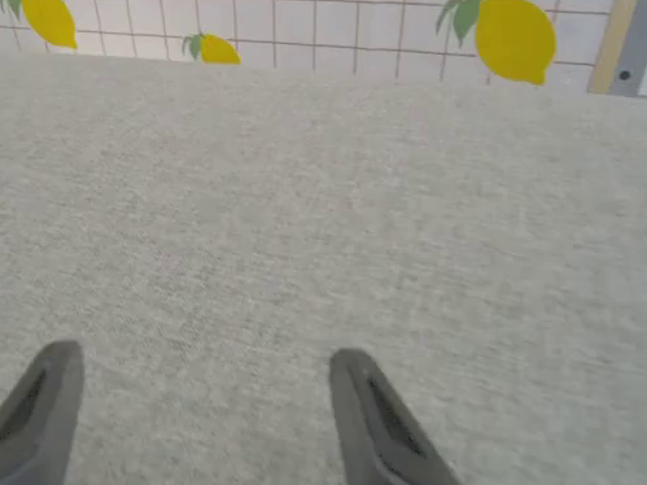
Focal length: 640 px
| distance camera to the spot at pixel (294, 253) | 16.7 centimeters. |
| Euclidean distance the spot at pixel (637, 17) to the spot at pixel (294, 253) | 82.5 centimeters. |
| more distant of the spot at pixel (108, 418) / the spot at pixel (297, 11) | The spot at pixel (297, 11). |
